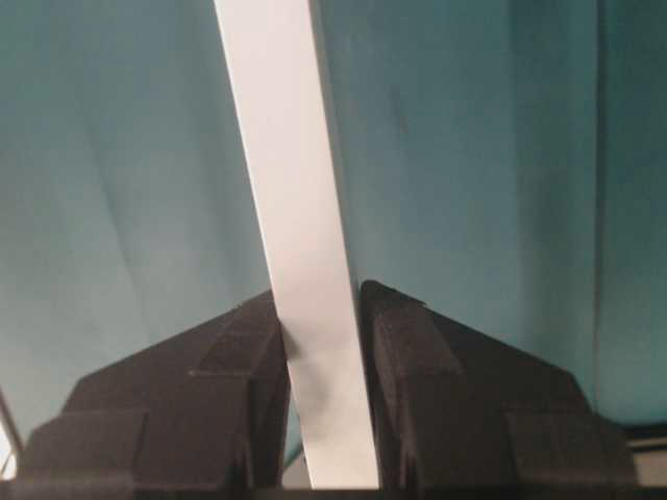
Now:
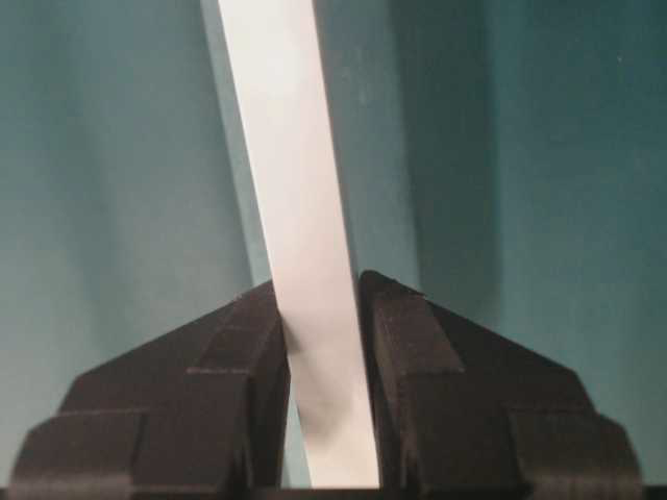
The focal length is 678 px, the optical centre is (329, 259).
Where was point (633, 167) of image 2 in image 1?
[520, 107]
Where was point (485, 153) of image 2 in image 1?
[438, 103]
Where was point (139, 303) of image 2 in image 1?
[242, 199]
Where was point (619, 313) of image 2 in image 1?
[523, 196]
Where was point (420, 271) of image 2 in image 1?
[405, 174]
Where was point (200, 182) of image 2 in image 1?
hidden
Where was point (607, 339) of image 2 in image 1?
[517, 213]
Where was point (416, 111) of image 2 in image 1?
[398, 80]
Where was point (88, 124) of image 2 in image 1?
[219, 93]
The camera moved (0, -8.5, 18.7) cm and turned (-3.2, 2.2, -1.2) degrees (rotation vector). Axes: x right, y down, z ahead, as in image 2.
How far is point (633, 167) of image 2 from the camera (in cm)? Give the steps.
Match in image 1: (520, 107)
Lens distortion: small
Corrected for the turn = (520, 107) rotated by (3.2, -2.2, 1.2) degrees = (498, 72)
Parallax in x = 498 − 633 = -135 px
Pixels from centre = 498 − 329 = 169 px
Depth = (focal length × move right − pixels from centre × move ahead) / parallax = (678 × 0 − 169 × 18.7) / (-135) = (0 − 3160.3) / (-135) = -3160.3 / (-135) = 23.4 cm
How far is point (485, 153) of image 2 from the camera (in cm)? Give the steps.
Match in image 1: (438, 103)
Lens distortion: small
Corrected for the turn = (438, 103) rotated by (3.2, -2.2, 1.2) degrees = (416, 66)
Parallax in y = 66 − 153 = -87 px
Pixels from centre = 66 − 259 = -193 px
Depth = (focal length × move down − pixels from centre × move ahead) / parallax = (678 × (-8.5) − (-193) × 18.7) / (-87) = (-5763 − (-3609.1)) / (-87) = -2153.9 / (-87) = 24.8 cm
